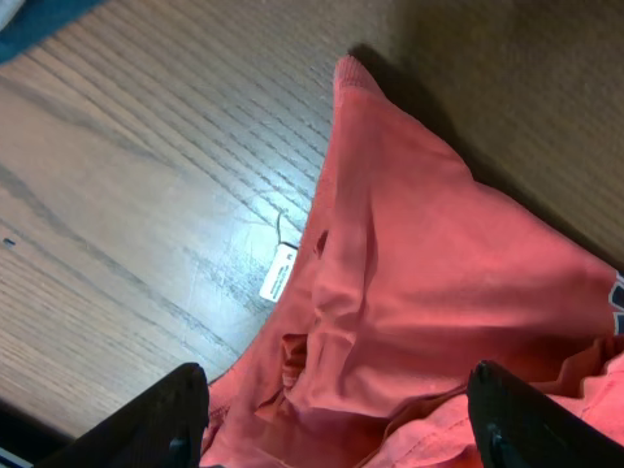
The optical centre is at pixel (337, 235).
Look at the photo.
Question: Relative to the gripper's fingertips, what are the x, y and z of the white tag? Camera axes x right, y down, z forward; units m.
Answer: (-0.030, -0.011, 0.116)

